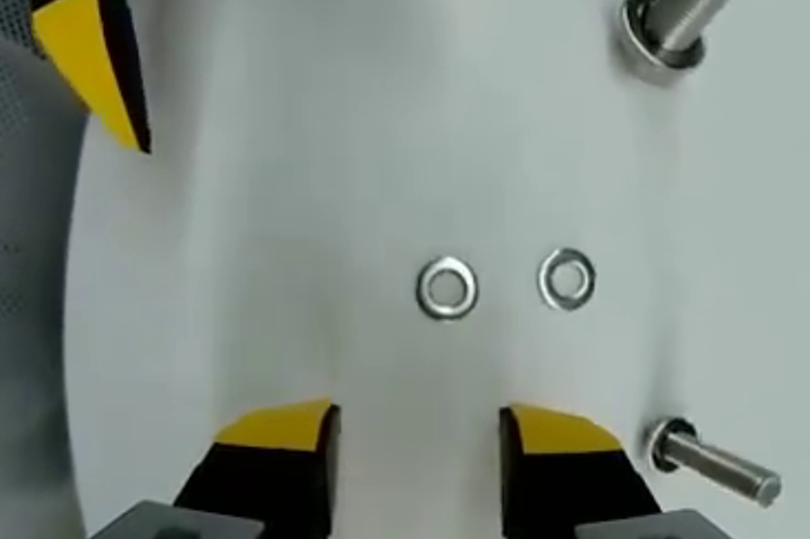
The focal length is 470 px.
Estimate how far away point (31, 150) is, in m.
0.163
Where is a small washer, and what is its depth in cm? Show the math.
Location: (562, 260)
Edges: (566, 249), (566, 311)
Size in pixels = 311 − 249 = 62 px
Physical size ≈ 2.0 cm
Depth = focal length × physical size / size in pixels = 470 × 2.0 / 62 = 15.2 cm
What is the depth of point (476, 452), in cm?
13.0
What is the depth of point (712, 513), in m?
0.117
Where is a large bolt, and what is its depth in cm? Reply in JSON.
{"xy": [659, 25], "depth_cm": 13.1}
